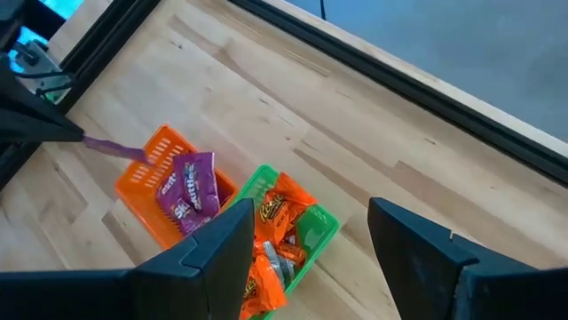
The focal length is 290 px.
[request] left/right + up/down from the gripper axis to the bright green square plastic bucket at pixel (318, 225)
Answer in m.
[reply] 0.020 m to the right, 0.129 m down
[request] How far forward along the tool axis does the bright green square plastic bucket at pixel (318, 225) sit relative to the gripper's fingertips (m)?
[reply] 0.189 m
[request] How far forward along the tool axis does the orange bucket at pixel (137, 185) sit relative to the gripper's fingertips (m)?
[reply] 0.272 m
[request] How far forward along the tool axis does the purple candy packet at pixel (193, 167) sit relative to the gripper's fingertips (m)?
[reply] 0.241 m
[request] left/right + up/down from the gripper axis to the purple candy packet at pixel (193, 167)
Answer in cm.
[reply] 13.3 cm to the left, 7.9 cm down
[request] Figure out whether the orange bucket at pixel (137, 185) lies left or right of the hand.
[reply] Left
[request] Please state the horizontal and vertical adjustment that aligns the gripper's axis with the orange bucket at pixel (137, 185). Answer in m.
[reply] 0.228 m to the left, 0.118 m down
